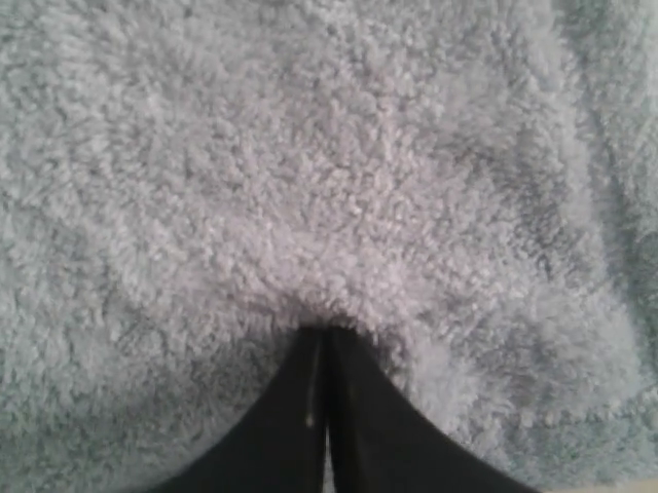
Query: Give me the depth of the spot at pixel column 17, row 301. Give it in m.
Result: 0.108 m.
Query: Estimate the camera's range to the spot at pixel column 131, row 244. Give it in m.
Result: 0.107 m.
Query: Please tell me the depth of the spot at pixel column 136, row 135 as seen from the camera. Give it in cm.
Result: 10.3 cm.
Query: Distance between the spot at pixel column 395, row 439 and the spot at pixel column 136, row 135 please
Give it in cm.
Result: 7.5 cm.
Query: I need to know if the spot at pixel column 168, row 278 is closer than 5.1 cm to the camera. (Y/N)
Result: N.
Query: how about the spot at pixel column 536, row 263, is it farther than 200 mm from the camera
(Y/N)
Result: N.
